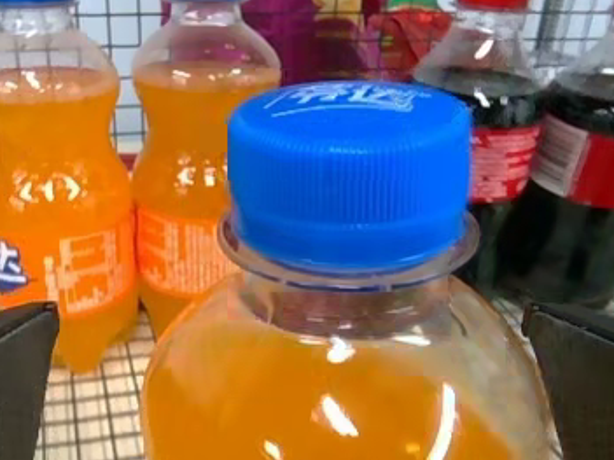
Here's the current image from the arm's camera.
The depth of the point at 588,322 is ninety-three millimetres.
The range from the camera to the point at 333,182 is seventy-eight millimetres.
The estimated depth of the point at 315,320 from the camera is eighty-nine millimetres.
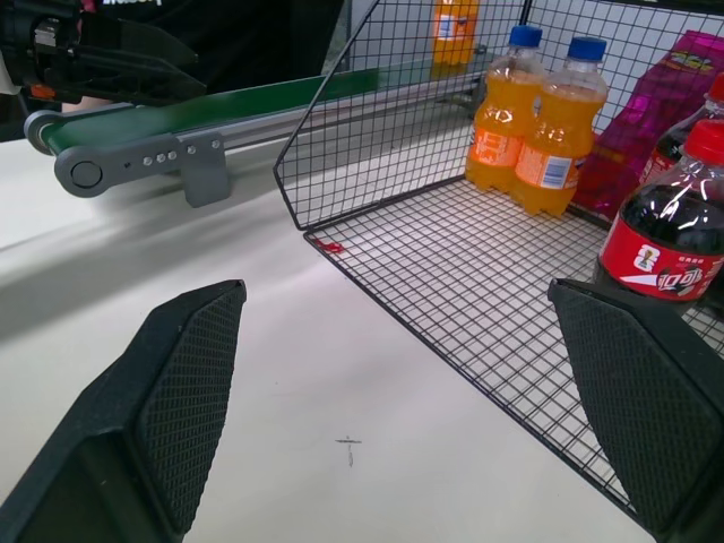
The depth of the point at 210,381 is seventy-nine millimetres.
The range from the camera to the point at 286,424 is two hundred forty-seven millimetres.
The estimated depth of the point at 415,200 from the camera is four hundred sixty-one millimetres.
